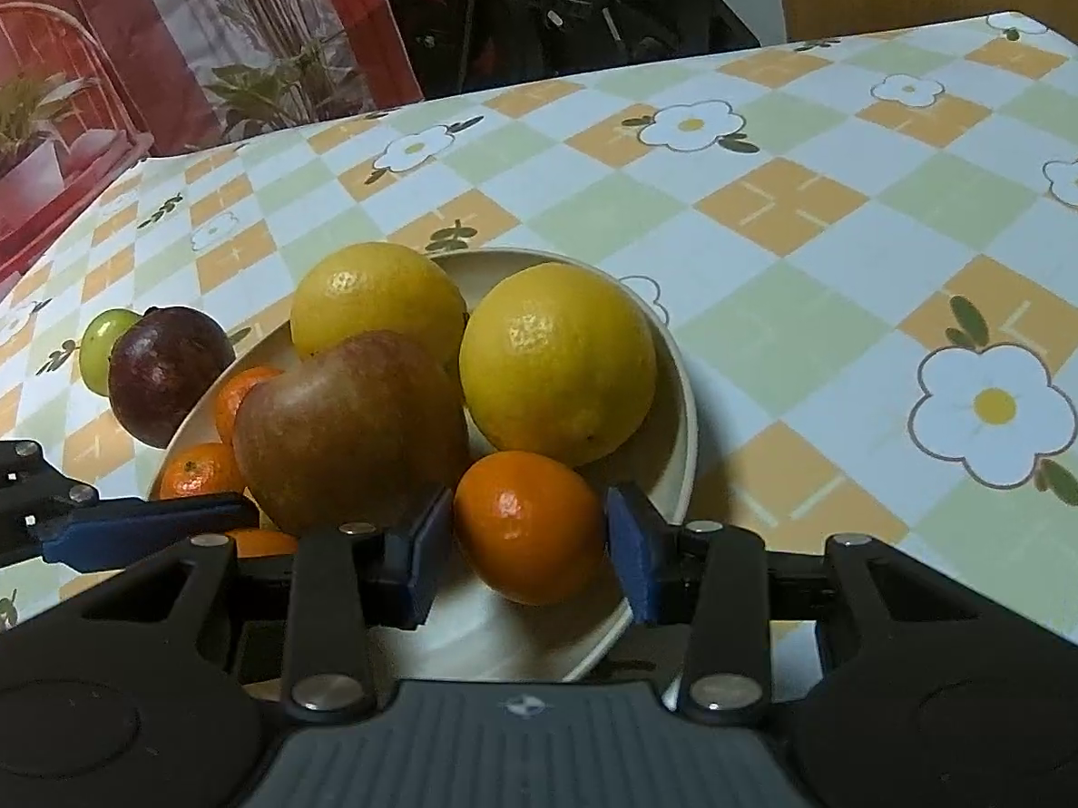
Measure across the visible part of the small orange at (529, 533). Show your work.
Physical size ≈ 3.2 cm
Edges: (529, 453), (529, 604)
Size in the image = 604 − 453 = 151 px
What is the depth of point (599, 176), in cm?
33.2
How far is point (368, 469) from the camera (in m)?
0.164
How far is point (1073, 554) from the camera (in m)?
0.131
